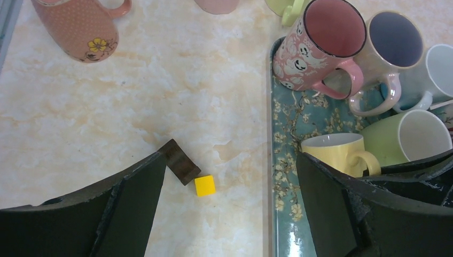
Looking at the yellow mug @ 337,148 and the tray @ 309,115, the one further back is the tray.
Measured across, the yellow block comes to 2.6 centimetres.
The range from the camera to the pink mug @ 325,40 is 34.7 centimetres.
